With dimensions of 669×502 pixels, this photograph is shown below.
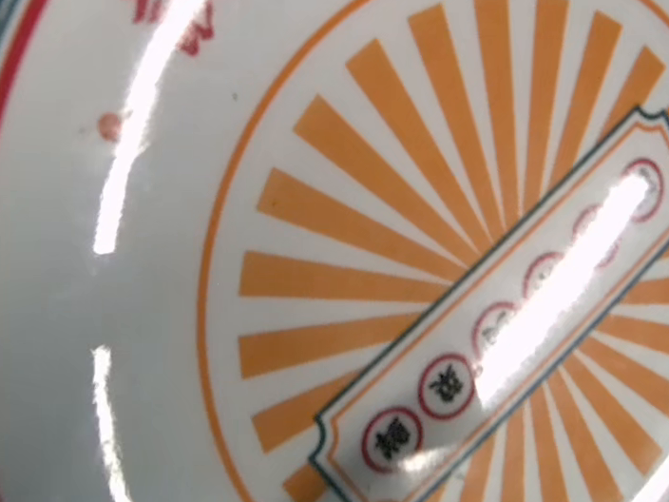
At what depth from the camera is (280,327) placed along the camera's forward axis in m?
0.107

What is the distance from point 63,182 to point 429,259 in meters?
0.061

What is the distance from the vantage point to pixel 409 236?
112 millimetres

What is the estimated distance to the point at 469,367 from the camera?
4.82 inches

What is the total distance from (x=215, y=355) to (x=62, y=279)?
26 millimetres

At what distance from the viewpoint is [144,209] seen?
9.4cm

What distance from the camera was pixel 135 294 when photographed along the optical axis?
0.313 ft

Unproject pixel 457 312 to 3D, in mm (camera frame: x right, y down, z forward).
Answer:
(23, 10, 119)

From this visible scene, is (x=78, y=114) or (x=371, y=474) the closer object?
(x=78, y=114)

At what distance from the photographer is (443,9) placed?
0.107 metres

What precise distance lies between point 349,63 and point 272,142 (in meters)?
0.018

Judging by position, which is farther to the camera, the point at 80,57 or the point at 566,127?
the point at 566,127

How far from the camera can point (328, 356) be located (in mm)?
111

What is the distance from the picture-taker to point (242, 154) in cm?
10.0

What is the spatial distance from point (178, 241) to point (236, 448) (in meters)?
0.033

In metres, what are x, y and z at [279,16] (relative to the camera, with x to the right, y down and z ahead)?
(-0.009, -0.034, 0.097)

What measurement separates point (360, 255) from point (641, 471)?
0.269ft

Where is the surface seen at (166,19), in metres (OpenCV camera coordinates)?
(-0.024, -0.031, 0.089)

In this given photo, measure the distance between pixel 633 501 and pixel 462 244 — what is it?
7.0 cm

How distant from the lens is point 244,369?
0.105 meters

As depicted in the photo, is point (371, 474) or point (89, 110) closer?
point (89, 110)
